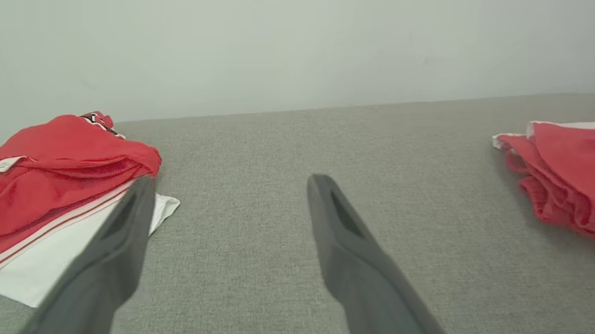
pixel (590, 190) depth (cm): 28.7
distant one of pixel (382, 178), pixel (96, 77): pixel (96, 77)
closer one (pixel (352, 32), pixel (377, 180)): pixel (377, 180)
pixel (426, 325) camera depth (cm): 7.0
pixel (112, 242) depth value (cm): 7.4
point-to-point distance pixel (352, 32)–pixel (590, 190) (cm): 41.7
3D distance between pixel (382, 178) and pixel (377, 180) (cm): 0.5
